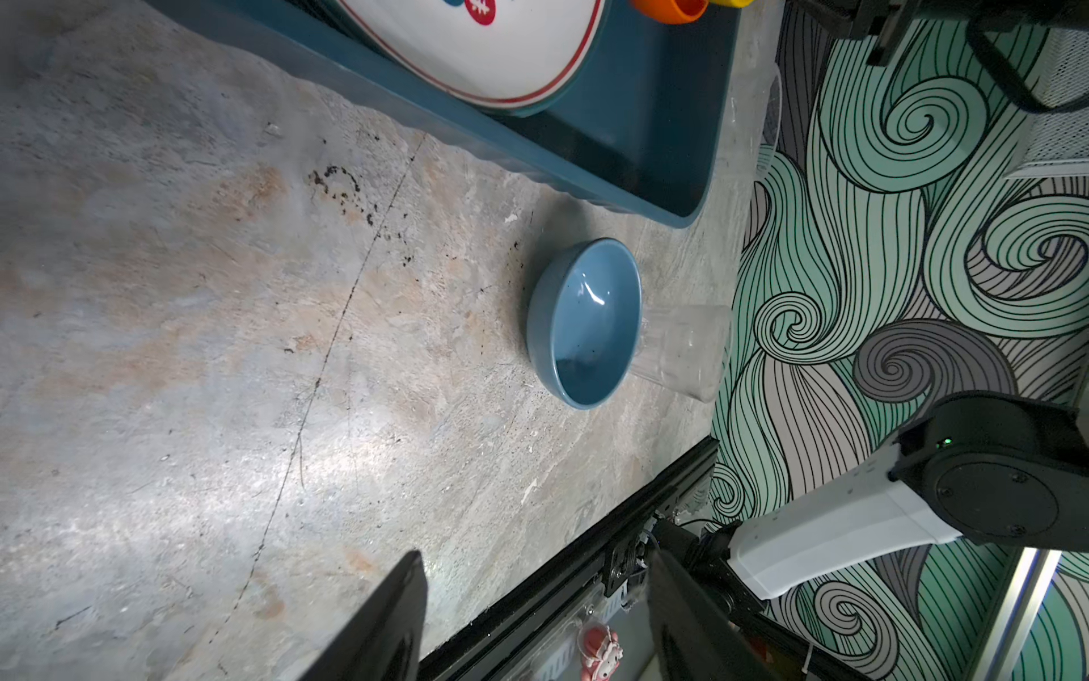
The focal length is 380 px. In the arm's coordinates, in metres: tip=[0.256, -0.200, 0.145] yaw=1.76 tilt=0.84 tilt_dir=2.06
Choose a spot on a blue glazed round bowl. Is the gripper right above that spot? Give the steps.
Blue glazed round bowl: at (589, 323)
Where the gripper would land: (322, 411)
Error right in the picture ≈ 0.211 m
Error up in the picture ≈ 0.013 m
Picture right, in the arm's axes = (cos(yaw), sin(yaw)) = (cos(1.76), sin(1.76)) = (-0.188, 0.982)
Picture up, in the arm's axes = (-sin(yaw), cos(yaw)) = (-0.982, -0.188)
Move = error right × picture right + error up × picture up = 0.211 × (-0.188, 0.982) + 0.013 × (-0.982, -0.188) = (-0.052, 0.205) m
New position = tip + move = (0.256, -0.200) + (-0.052, 0.205) = (0.204, 0.005) m
Length of the move = √((-0.052)² + 0.205²) = 0.211 m
Lined up (within 0.02 m)? 0.211 ≥ 0.02, so no
